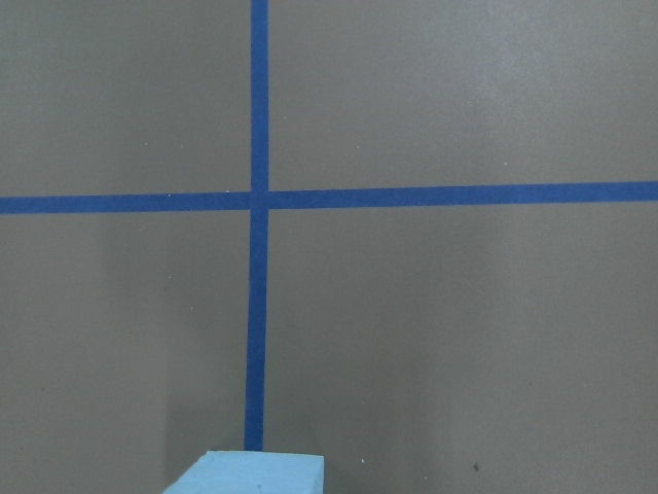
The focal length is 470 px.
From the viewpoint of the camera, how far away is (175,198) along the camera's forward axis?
0.865ft

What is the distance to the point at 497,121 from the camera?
248mm

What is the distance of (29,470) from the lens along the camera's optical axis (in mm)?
258

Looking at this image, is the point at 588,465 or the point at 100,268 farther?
the point at 100,268

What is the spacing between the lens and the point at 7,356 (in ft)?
0.87

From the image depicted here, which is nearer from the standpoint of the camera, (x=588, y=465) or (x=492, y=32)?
(x=588, y=465)

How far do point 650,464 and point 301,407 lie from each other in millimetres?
171

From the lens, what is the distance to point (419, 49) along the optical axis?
256 millimetres

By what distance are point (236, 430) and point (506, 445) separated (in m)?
0.14

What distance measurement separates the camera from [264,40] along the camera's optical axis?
0.873 feet

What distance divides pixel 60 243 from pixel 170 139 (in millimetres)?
86

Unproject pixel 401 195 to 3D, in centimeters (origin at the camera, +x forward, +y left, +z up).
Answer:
(25.0, -3.8, 2.7)

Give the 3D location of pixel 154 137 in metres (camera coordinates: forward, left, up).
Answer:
(0.268, 0.099, 0.061)

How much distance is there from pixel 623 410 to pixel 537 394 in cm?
4.1

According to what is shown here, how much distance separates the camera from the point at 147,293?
0.855 feet

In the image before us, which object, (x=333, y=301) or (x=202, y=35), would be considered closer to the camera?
(x=333, y=301)

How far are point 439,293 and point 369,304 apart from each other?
36mm

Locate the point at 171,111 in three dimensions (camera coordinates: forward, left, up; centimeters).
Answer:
(26.9, 8.9, 7.6)

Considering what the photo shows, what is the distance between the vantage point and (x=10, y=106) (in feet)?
0.92

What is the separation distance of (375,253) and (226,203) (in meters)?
0.09

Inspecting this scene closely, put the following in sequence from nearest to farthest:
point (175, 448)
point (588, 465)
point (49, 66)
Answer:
point (588, 465)
point (175, 448)
point (49, 66)

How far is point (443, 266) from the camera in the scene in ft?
0.80

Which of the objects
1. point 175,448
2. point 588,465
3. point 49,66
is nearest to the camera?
point 588,465
